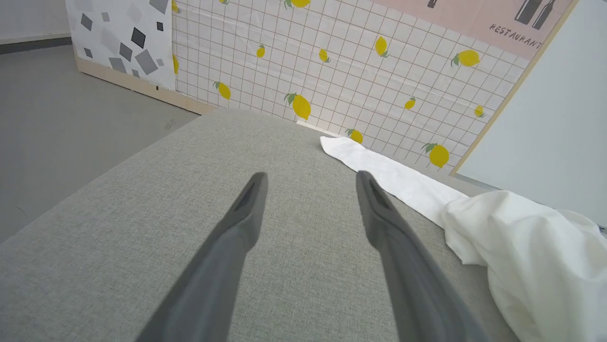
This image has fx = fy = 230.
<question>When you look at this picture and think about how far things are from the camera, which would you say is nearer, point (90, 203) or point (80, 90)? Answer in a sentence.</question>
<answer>Point (90, 203) is in front.</answer>
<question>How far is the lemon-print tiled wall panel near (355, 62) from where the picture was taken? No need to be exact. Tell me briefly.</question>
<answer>Approximately 828 millimetres.</answer>
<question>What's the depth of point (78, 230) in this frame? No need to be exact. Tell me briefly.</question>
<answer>191 millimetres from the camera.</answer>
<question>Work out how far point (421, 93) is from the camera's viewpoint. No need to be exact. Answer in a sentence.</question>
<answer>It's about 831 millimetres away.</answer>
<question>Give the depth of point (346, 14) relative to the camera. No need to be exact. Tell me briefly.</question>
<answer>Maybe 760 millimetres.</answer>
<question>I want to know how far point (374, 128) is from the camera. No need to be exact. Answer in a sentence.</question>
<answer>Point (374, 128) sits about 935 millimetres away.</answer>
